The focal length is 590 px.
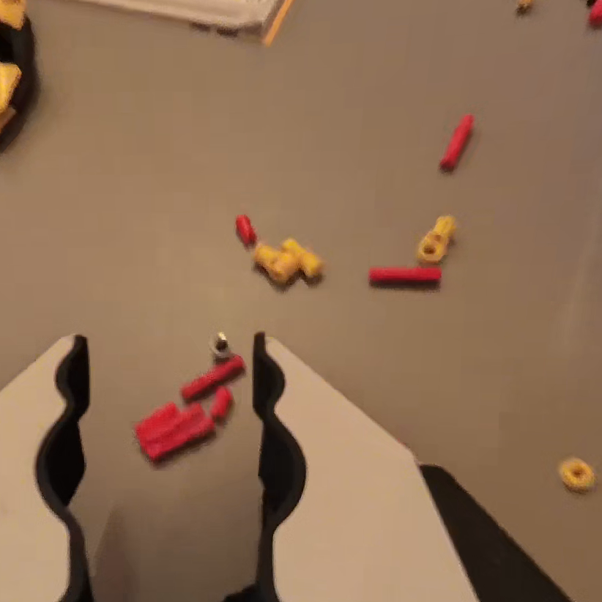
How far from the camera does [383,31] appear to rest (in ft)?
0.928

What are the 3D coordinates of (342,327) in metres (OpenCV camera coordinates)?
(0.011, 0.011, 0.211)

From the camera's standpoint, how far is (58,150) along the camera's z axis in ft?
0.795

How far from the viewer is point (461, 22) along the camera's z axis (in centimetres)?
28.7

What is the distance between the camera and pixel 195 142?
0.814ft

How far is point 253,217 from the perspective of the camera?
232 mm

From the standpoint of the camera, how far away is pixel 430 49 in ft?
0.913

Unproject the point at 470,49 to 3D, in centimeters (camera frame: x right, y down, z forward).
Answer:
(6.2, -9.7, 27.9)

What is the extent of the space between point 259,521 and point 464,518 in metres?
0.101

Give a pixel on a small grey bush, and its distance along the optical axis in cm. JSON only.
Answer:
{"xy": [220, 346], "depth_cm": 20.0}

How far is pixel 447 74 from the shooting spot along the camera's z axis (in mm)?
272

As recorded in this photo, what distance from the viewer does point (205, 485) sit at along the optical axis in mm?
178

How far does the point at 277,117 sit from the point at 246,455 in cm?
14.1

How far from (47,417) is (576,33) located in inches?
10.62
